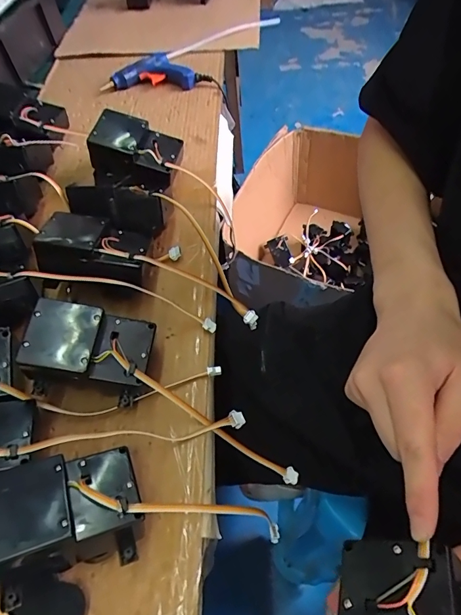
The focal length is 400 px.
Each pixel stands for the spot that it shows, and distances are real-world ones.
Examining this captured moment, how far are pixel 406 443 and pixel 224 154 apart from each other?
1.518 ft

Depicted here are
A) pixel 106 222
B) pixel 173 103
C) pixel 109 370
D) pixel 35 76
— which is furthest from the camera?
pixel 35 76

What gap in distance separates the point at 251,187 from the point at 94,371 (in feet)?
3.00

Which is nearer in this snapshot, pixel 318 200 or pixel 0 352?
pixel 0 352

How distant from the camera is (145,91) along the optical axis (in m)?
0.63

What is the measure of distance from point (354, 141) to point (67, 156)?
90.4 cm

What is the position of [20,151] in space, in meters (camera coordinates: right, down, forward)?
(-0.260, -0.193, 0.499)

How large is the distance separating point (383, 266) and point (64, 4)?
806mm

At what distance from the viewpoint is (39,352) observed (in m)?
0.32

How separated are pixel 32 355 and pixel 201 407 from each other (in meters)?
0.15

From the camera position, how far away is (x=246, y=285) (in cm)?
109.2

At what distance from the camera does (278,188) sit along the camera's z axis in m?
1.28

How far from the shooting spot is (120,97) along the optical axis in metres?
0.62

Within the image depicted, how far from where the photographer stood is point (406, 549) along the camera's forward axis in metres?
0.22

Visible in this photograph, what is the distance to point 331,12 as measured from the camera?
6.684 ft

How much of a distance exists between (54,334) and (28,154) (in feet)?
0.97

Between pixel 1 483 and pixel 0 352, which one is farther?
pixel 0 352

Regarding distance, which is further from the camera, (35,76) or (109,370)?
(35,76)

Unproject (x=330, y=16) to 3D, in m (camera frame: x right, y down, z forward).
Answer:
(0.503, -1.459, 2.023)

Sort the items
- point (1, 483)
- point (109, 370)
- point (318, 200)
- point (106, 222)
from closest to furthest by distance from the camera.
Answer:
point (1, 483) → point (109, 370) → point (106, 222) → point (318, 200)

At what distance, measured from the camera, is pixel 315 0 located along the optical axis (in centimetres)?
210.7

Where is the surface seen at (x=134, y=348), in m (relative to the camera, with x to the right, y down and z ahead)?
(-0.084, 0.036, 0.353)

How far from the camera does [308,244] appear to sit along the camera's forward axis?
113.9 centimetres
